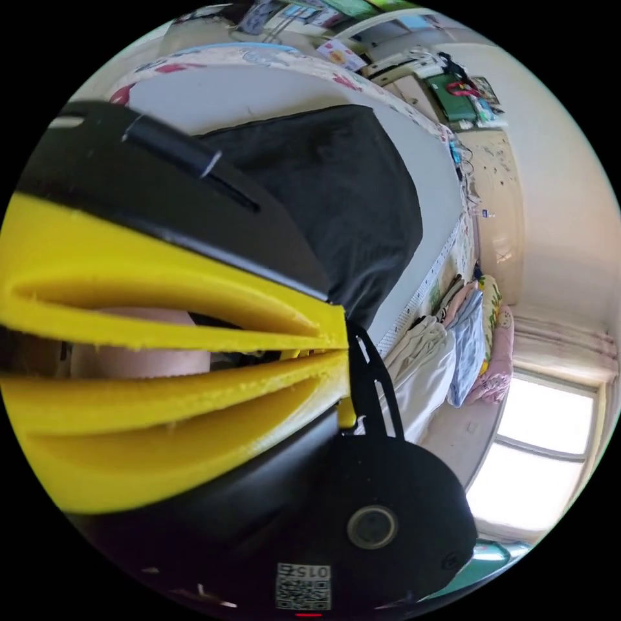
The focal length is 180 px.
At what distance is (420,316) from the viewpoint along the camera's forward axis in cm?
53.2

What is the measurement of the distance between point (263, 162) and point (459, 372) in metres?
0.848

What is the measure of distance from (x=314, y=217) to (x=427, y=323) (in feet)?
1.593

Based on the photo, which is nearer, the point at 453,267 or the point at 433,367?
the point at 433,367

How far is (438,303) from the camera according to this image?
2.123 feet

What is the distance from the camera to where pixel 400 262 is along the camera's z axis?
33.6 centimetres

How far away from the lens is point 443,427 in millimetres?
1252

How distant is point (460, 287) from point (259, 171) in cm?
95.9

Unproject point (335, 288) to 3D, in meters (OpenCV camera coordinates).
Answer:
(0.030, -0.038, 0.236)

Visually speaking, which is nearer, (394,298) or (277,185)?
(277,185)

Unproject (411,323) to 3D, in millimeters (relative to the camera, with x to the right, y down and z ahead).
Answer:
(293, 17, 492)

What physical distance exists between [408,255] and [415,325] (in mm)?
254

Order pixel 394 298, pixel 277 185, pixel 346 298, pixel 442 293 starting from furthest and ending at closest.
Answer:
pixel 442 293 > pixel 394 298 > pixel 346 298 > pixel 277 185

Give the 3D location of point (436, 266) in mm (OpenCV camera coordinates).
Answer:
(463, -188, 570)

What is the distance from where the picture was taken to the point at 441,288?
2.142ft

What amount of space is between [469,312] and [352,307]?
27.88 inches

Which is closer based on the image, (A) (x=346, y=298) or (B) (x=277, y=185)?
(B) (x=277, y=185)

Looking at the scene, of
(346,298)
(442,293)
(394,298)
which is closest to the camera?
(346,298)

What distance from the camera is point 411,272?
41.6 centimetres

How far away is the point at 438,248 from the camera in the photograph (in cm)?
56.8

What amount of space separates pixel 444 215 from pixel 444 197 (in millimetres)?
113

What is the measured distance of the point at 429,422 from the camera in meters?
1.373

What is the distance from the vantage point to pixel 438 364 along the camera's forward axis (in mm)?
415
